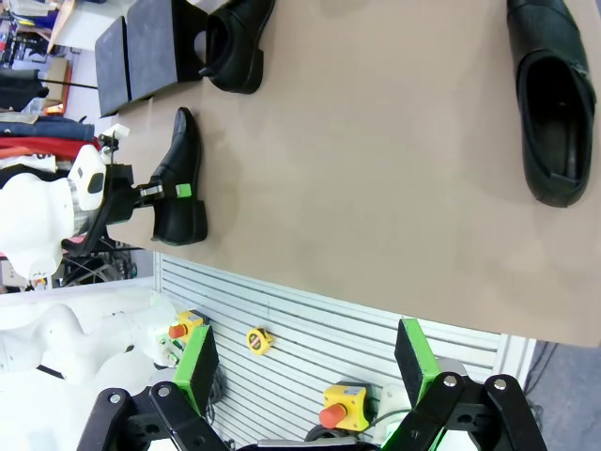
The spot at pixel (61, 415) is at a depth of 1.443 m.
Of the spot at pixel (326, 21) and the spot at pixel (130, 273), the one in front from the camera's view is the spot at pixel (326, 21).
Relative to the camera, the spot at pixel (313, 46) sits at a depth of 0.464 m.
